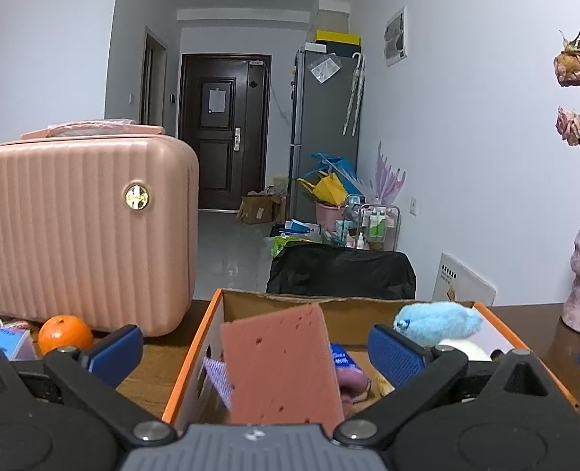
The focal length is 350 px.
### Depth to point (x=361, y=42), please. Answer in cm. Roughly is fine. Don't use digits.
two hundred seventy-three centimetres

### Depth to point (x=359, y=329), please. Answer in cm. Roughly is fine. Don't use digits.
forty-one centimetres

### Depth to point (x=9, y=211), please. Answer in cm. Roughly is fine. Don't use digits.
thirty-two centimetres

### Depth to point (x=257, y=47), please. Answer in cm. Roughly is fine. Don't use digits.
four hundred nineteen centimetres

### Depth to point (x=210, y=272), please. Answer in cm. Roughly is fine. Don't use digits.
two hundred seventy-four centimetres

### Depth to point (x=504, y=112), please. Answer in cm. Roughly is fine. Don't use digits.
one hundred two centimetres

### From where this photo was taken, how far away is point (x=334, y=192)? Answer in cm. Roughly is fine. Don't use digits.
two hundred fifty-seven centimetres

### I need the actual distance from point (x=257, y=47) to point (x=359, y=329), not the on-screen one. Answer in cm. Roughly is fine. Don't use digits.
four hundred sixty-one centimetres

